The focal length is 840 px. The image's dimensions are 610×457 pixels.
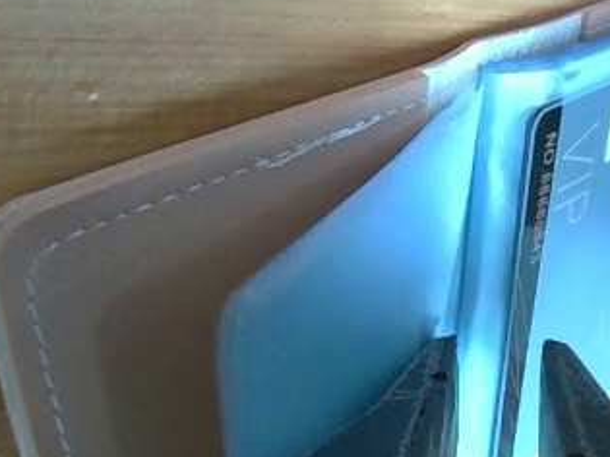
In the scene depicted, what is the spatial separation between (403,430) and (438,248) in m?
0.042

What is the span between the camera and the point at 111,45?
0.293 ft

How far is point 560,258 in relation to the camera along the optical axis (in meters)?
0.147

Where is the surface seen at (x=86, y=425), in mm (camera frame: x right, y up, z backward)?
(-25, -23, -105)

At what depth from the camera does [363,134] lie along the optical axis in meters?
0.116

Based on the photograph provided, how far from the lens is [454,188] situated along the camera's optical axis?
13.0 centimetres

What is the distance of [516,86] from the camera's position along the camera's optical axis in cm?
12.4

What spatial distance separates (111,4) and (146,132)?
1.4 centimetres

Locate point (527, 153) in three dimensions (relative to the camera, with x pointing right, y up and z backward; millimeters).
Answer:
(35, 12, -128)

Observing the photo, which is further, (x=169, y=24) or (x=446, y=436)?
(x=446, y=436)

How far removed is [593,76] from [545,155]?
0.053 feet

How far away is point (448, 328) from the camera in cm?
14.4

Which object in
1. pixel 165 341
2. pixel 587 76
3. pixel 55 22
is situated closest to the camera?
pixel 55 22

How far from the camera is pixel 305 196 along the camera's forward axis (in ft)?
0.373

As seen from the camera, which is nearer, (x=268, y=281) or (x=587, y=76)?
(x=268, y=281)

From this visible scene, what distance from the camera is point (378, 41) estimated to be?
11.2 cm

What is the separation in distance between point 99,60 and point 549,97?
6.8 centimetres

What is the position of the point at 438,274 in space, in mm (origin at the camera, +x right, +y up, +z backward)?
(22, -7, -136)

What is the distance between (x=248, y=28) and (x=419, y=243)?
0.046 m

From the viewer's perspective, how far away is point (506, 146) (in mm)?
128

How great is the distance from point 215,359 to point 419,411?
28 mm

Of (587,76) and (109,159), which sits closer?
(109,159)

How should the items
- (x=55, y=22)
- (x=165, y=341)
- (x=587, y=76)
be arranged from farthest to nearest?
(x=587, y=76), (x=165, y=341), (x=55, y=22)
